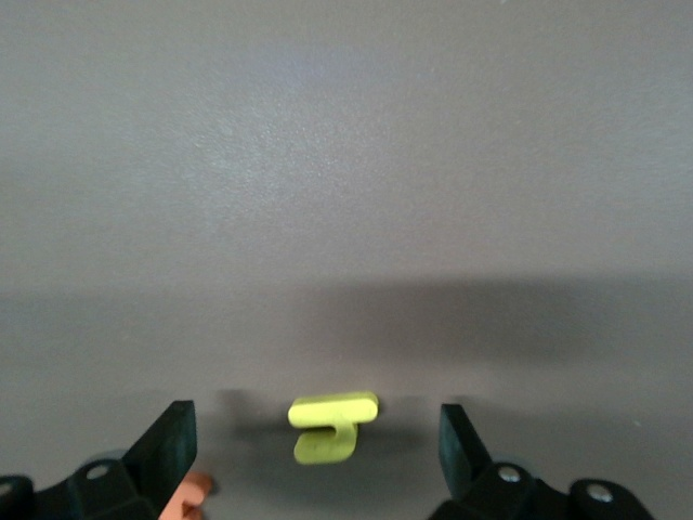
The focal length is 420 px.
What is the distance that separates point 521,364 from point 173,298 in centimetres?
13.6

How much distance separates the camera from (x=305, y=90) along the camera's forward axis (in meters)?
0.156

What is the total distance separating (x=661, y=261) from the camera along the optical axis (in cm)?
14.7

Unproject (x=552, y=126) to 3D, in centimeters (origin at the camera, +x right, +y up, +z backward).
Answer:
(7.3, 4.8, -14.9)

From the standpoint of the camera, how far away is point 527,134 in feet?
0.491

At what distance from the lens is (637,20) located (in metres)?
0.144

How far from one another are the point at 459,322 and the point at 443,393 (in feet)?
0.092

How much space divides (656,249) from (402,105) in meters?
0.104

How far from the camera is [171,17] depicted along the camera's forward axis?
0.160 m

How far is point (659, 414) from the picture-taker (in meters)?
0.150

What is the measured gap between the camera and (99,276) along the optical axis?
169 millimetres

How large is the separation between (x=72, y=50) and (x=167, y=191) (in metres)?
0.068

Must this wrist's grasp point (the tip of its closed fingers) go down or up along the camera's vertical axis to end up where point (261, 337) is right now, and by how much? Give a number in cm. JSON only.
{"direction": "up", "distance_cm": 3.0}

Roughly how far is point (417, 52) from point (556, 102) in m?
0.053

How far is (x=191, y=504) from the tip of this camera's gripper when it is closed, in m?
0.065

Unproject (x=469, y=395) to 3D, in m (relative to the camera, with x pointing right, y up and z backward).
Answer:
(0.045, -0.050, -0.157)

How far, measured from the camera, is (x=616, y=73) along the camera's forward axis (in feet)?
0.478

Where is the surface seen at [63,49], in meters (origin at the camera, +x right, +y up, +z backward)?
(-0.113, 0.084, -0.165)

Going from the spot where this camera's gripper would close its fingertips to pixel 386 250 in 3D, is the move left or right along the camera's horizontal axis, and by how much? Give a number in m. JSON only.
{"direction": "right", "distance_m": 0.024}

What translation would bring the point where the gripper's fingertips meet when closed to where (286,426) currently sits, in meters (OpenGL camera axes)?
(-0.014, -0.005, -0.001)

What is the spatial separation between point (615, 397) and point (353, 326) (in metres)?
0.099

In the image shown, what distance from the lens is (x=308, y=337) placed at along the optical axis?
162mm
